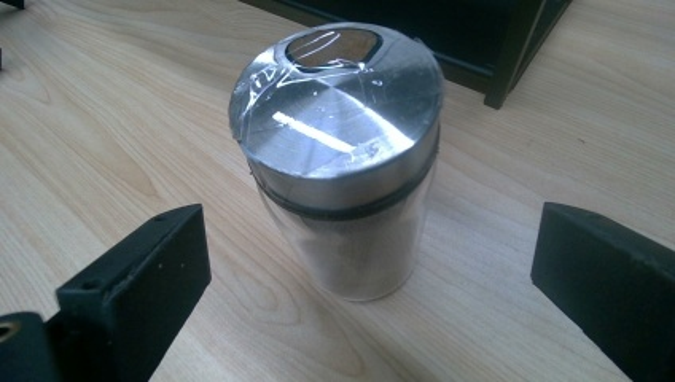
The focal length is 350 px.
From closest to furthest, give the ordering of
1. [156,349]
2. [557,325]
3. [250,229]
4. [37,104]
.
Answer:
[156,349] < [557,325] < [250,229] < [37,104]

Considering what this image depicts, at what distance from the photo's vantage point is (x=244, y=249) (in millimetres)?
188

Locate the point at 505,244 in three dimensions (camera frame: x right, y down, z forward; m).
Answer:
(0.084, 0.026, 0.171)

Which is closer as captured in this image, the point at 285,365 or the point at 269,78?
the point at 269,78

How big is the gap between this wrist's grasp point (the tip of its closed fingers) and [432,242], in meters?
0.078

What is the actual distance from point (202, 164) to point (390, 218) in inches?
6.37

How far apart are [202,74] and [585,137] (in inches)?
10.31

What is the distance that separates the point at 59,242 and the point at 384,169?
22.0cm

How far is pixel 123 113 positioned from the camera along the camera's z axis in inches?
10.04

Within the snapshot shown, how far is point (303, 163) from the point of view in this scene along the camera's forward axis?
77mm

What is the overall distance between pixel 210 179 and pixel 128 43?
18.0 cm

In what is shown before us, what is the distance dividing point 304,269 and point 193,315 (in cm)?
6.0

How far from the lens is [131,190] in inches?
8.59

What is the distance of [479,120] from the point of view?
212mm

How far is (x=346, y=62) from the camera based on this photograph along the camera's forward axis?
8.8 cm

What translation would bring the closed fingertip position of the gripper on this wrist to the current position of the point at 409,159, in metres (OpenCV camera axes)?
(0.008, -0.014, -0.031)

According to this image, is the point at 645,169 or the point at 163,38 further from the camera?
the point at 163,38

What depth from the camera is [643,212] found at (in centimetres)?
17.1

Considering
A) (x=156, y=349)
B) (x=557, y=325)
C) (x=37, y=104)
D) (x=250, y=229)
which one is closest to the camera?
(x=156, y=349)

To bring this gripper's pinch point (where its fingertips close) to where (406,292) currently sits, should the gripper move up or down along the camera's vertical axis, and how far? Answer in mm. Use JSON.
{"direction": "down", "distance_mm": 42}

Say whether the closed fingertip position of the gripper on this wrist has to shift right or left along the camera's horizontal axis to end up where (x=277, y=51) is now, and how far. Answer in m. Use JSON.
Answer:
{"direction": "left", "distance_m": 0.025}

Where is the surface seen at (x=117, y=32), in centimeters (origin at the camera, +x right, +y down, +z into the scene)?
(-19.8, -14.3, 31.0)

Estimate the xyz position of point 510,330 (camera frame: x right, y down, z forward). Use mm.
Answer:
(76, 62, 152)

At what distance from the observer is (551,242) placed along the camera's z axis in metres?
0.085

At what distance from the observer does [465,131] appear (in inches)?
8.24

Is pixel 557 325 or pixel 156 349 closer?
pixel 156 349

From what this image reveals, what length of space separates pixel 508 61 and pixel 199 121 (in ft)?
0.650
